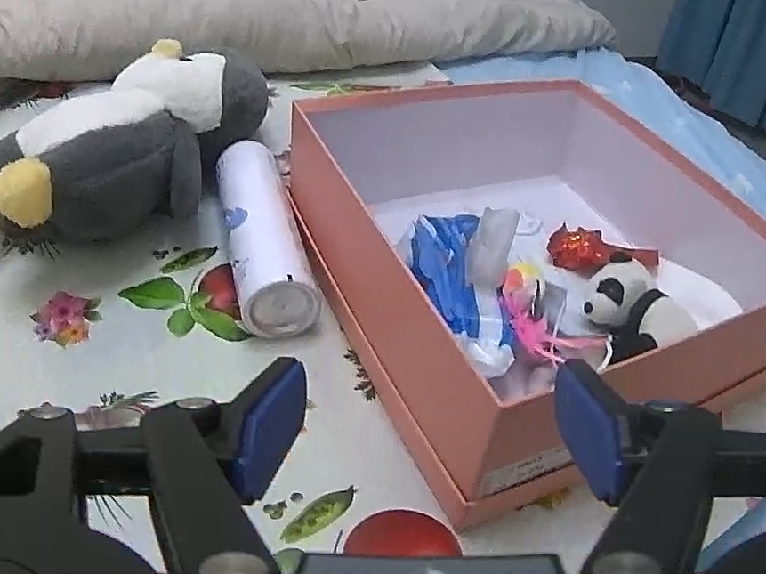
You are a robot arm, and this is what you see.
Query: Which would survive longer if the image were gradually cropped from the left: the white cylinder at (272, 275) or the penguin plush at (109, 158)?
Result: the white cylinder
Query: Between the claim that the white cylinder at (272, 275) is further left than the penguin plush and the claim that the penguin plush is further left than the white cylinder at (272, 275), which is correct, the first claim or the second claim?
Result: the second claim
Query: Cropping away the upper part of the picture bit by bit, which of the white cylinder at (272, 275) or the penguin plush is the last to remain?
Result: the white cylinder
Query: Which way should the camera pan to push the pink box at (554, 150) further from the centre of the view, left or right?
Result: left
